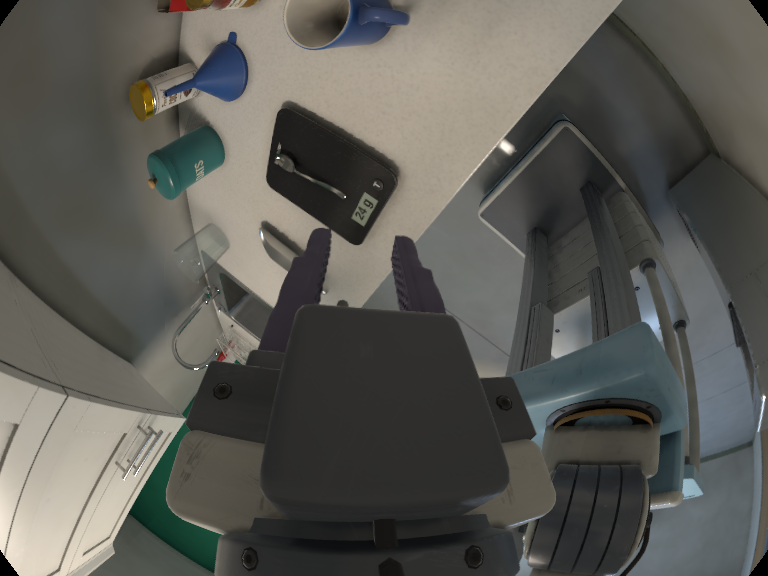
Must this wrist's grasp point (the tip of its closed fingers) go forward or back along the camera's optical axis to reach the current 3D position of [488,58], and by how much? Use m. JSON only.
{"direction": "forward", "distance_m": 0.042}

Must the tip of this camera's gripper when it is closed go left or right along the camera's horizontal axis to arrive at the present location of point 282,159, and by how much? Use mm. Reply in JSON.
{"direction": "left", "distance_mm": 152}

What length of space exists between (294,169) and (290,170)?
0.035ft

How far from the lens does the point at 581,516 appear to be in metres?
0.12

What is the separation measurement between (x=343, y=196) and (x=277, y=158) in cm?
13.2

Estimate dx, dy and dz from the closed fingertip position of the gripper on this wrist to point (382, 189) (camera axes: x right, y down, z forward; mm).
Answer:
(11, -111, 208)

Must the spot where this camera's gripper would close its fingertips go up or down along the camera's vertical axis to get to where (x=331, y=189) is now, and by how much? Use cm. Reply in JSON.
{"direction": "up", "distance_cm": 12.5}

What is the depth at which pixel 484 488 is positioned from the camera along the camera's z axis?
26 millimetres

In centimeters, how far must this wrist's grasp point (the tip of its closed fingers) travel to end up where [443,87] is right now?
23.2

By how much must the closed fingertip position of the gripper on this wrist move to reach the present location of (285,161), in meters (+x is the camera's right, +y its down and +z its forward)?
(-0.147, -0.179, 0.238)

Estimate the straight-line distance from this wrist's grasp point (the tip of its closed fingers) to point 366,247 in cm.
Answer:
33.6

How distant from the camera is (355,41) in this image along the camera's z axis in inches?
7.94

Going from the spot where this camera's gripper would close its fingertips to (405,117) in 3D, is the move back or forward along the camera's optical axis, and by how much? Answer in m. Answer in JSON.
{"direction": "forward", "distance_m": 0.134}

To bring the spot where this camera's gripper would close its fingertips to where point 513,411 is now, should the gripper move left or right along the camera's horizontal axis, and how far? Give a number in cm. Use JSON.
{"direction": "right", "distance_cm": 4.5}

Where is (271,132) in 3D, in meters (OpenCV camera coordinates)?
(-0.189, -0.261, 0.395)

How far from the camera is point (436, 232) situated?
5.000 feet

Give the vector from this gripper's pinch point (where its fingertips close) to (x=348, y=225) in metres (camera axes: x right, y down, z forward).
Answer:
(-0.045, -0.077, 0.287)

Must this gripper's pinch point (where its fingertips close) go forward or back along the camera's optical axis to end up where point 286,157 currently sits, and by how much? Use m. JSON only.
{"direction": "forward", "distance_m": 0.230}

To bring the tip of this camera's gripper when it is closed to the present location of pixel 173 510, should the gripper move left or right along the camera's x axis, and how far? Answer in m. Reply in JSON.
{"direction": "left", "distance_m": 0.025}
